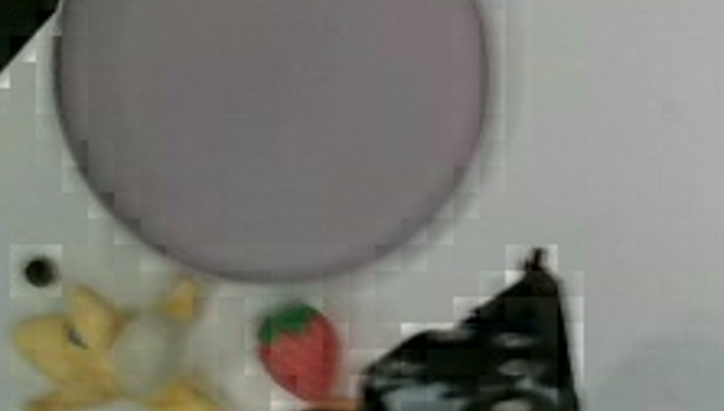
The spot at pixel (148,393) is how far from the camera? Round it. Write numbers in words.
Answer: Fifty-four centimetres
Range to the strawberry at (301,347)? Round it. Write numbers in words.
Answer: Fifty-two centimetres
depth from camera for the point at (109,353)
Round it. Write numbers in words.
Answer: Fifty-five centimetres
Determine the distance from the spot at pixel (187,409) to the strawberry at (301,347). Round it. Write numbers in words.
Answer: Seven centimetres
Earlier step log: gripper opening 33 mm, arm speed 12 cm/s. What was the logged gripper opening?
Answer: 33 mm
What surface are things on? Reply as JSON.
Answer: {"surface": "plain, pale grey or white"}
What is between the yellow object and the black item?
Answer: A red strawberry with a green top lies between them.
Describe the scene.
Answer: A large, round, greyish-purple shape fills much of the top of a pale surface. Below it are a yellow object with pointed parts, a red strawberry with a green top, and a shiny black pointed item. A small dark round thing sits at the left.
